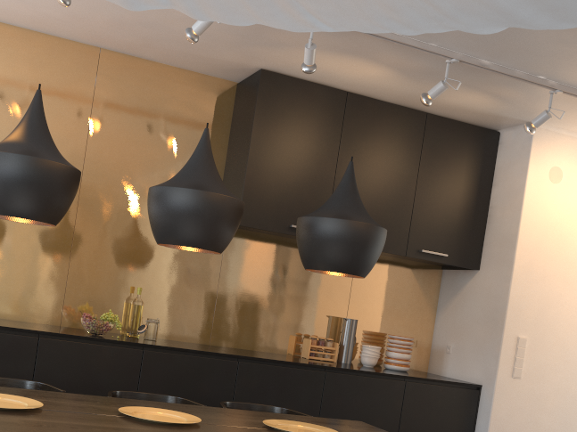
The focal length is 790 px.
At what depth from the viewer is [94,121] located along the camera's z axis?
17.7 ft

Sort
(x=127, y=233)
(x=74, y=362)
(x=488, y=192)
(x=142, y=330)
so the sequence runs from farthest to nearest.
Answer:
1. (x=488, y=192)
2. (x=127, y=233)
3. (x=142, y=330)
4. (x=74, y=362)

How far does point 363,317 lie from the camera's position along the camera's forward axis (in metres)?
6.14

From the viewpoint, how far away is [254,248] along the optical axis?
581 centimetres

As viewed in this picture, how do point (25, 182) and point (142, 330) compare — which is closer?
point (25, 182)

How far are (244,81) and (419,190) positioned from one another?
1473 mm

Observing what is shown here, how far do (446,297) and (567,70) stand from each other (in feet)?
7.27

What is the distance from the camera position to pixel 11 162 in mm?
2894

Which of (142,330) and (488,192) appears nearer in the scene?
(142,330)

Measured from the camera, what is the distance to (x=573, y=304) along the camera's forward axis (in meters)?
5.88

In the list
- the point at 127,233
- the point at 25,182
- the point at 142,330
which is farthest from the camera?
the point at 127,233

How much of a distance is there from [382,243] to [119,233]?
8.04 ft

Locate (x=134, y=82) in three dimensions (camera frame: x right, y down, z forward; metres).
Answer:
(-1.06, -0.91, 5.52)

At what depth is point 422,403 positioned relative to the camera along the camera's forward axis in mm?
5496

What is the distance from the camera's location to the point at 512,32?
424 centimetres

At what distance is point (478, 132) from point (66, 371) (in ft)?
11.4

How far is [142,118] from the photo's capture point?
5.53 m

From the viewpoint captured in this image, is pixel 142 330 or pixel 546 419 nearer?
pixel 142 330

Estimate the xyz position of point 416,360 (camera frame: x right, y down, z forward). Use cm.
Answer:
(103, 116, 631)

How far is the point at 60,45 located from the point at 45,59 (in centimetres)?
13

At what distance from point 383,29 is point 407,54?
410cm

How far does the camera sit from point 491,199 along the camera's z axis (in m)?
6.07

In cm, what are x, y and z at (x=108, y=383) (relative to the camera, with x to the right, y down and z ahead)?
(-109, 100, 463)
